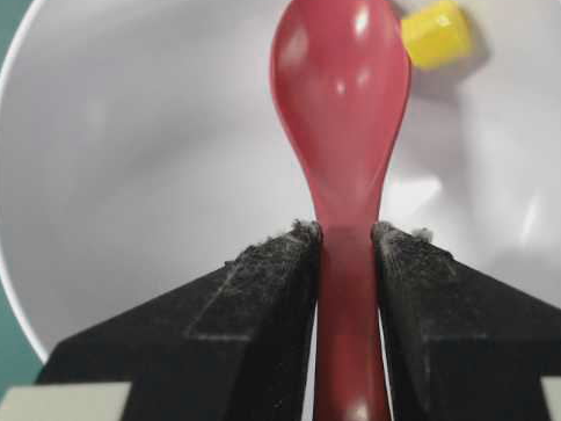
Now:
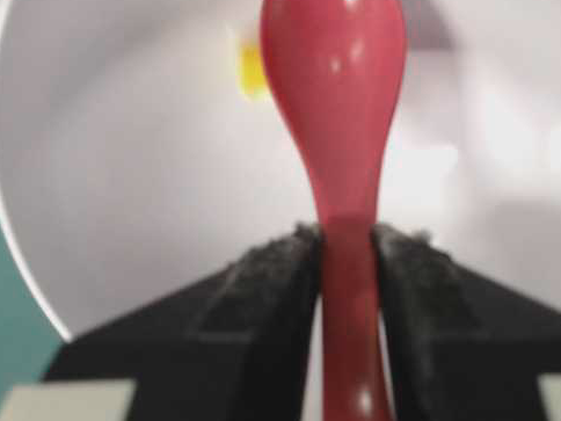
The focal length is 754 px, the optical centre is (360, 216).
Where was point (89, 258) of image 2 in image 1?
[63, 262]
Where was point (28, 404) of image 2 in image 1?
on the gripper
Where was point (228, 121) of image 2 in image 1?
[222, 166]
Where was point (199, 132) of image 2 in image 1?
[192, 173]
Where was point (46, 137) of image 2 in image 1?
[47, 141]
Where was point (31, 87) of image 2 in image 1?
[43, 92]
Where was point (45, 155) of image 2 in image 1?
[42, 157]
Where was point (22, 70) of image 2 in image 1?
[37, 74]
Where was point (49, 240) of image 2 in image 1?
[27, 234]
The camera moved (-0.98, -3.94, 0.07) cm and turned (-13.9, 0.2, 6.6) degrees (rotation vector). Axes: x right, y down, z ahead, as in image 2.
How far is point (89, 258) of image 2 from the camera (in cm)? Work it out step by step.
Same point in image 1: (63, 262)
Lens distortion: small
Corrected for the turn = (63, 262) rotated by (13.9, -0.2, -6.6) degrees = (54, 113)
Disparity in y = 113 - 258 = -145 px
Pixels from centre = 113 - 216 = -103 px
Depth = (focal length * move down - pixels from centre * move ahead) / disparity = (754 * (-3.94) - (-103) * 0.07) / (-145) = (-2970.76 - (-7.21)) / (-145) = -2963.55 / (-145) = 20.4 cm
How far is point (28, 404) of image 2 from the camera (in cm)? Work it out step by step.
Same point in image 1: it moves with the camera, so can't triangulate
Estimated depth ~ 7.5 cm
